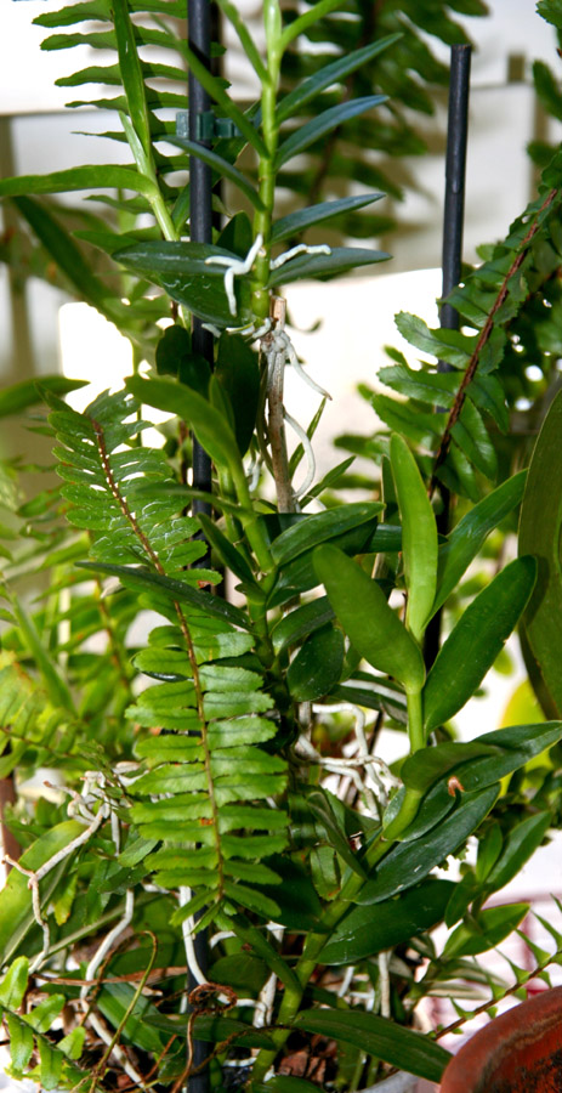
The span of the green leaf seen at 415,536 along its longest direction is 4 inches.
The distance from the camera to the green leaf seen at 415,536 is 26 inches.
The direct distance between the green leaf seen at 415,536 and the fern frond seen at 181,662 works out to 5 inches.
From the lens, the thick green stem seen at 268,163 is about 26 inches away.
